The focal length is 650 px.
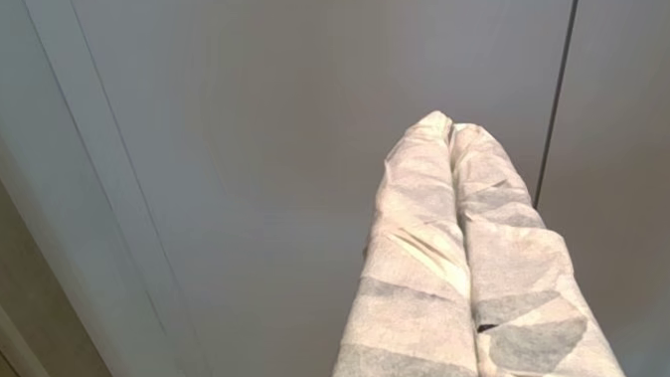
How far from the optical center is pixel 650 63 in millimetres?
544

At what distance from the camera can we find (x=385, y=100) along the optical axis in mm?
629

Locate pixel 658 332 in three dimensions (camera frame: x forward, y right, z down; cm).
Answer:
(78.3, 40.5, 18.2)

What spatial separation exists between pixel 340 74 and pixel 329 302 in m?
0.360

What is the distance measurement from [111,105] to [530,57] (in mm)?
425

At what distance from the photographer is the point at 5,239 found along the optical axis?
604mm

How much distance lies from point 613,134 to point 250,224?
0.422 metres

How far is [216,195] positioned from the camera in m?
0.763

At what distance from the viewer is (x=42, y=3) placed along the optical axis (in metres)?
0.617

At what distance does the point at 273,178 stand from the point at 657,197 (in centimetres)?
40.8

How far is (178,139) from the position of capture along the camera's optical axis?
0.709m

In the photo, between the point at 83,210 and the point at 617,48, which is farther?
the point at 83,210

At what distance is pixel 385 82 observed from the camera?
2.010ft

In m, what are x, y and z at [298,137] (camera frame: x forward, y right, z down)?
(0.681, -0.038, -0.052)

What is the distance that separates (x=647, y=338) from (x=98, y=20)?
72.9 cm

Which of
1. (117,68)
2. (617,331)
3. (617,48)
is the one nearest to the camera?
(617,48)

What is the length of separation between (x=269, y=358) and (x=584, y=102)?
0.618m

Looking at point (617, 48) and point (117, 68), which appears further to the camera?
point (117, 68)

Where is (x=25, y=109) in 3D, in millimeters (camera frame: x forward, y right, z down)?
(631, -289, -74)

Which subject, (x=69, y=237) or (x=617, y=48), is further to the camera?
(x=69, y=237)

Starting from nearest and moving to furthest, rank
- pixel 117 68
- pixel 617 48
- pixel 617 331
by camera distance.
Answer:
pixel 617 48 < pixel 117 68 < pixel 617 331

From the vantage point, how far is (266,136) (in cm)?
68.6

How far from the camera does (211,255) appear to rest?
838mm
